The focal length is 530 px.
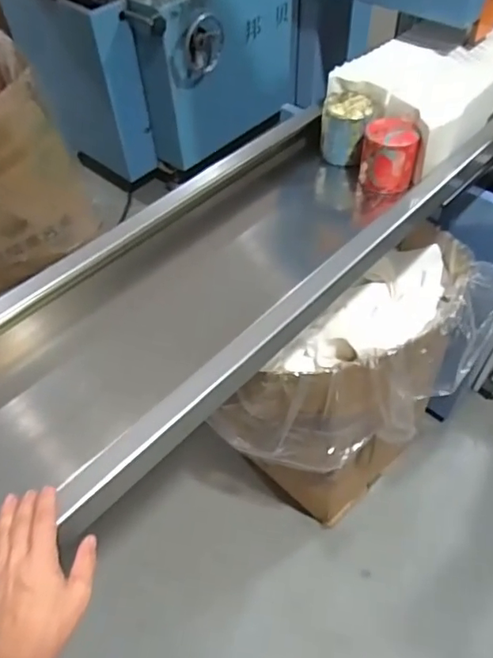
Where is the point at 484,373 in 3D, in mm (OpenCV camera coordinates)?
(706, 133, 1551)

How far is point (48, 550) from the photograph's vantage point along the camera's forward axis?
18.21 inches

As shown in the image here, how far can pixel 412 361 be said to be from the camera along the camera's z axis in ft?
3.089

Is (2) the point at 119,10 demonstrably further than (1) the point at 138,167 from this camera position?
No

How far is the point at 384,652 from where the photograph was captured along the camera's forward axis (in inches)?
48.91

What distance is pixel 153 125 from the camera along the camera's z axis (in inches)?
81.24

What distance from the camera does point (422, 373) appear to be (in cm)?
96.1

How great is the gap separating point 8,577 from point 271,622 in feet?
3.406

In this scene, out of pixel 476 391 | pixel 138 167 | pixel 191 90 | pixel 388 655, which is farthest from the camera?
pixel 138 167

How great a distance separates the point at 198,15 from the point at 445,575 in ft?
6.083

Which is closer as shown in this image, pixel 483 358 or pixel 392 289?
pixel 392 289

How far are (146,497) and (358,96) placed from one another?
1.119 meters

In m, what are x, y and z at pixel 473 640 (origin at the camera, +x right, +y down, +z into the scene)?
(0.526, 0.721, 1.208)

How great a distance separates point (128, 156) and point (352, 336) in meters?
1.425

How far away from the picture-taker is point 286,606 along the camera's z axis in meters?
1.324

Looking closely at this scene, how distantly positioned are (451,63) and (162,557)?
1293 mm

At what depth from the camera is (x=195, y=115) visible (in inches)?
80.75

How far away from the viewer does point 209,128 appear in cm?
214.7

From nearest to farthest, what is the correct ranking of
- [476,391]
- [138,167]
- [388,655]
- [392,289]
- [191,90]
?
1. [392,289]
2. [388,655]
3. [476,391]
4. [191,90]
5. [138,167]

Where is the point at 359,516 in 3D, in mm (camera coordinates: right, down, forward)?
(298, 496, 1382)

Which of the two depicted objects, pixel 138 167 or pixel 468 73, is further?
pixel 138 167

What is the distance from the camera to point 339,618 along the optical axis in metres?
1.295

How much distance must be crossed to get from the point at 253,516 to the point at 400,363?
0.713 metres
